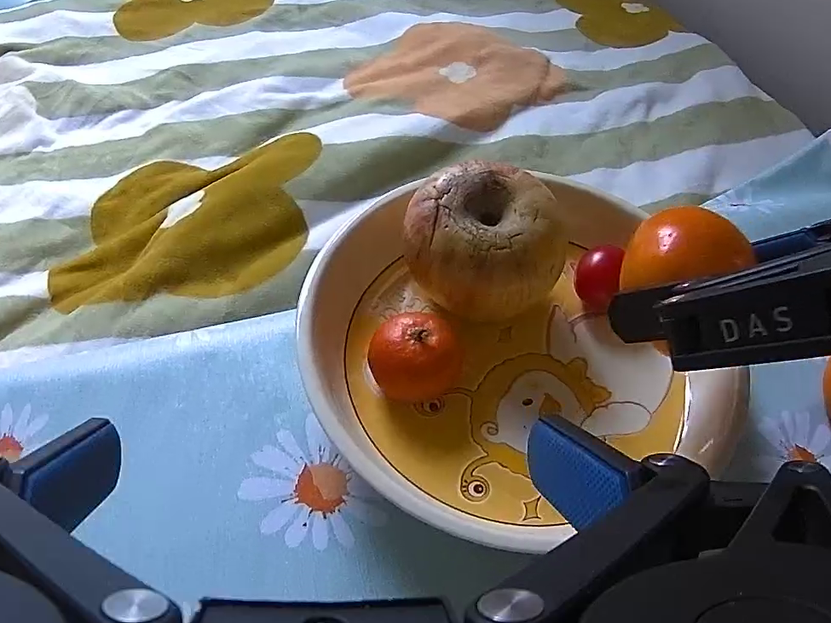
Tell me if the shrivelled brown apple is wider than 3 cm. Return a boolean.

true

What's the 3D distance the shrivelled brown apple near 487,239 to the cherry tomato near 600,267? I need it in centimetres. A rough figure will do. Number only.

7

